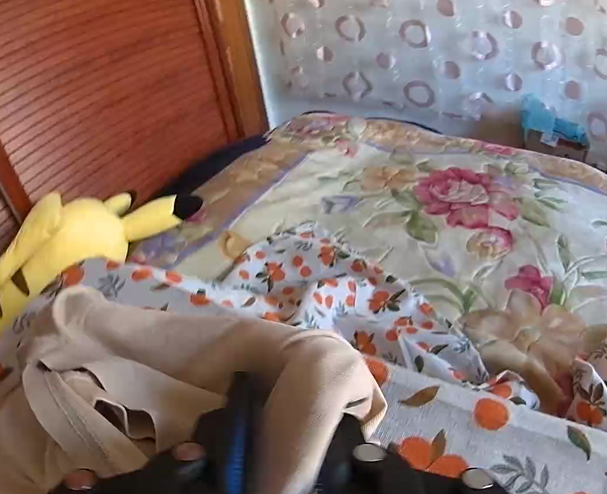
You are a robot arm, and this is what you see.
What's the depth of point 69,368 in this frame? No need to be exact. Reply in plain English. It's roughly 11 centimeters from the lens.
I'd like the distance from the camera to point 180,122. No need to be exact. Reply in plain English. Looks like 90 centimeters.
Can you estimate how far point 101,53 is from point 105,201? No need to be exact. Reply in plain English. They're about 35 centimeters apart.
Kindly provide the distance between point 506,42 and point 146,235. No need to be exact. Reply in plain English. 162 centimeters
What's the depth of point 146,235 in this frame? No need to be exact. Reply in plain English. I'd estimate 59 centimeters.
